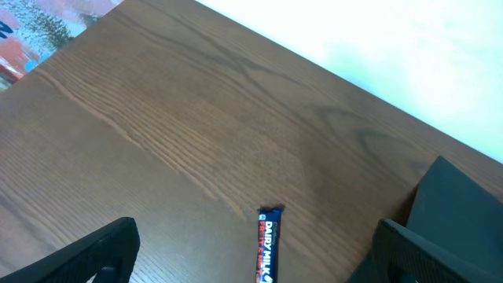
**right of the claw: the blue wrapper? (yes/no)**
Yes

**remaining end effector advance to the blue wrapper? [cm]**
~23.4 cm

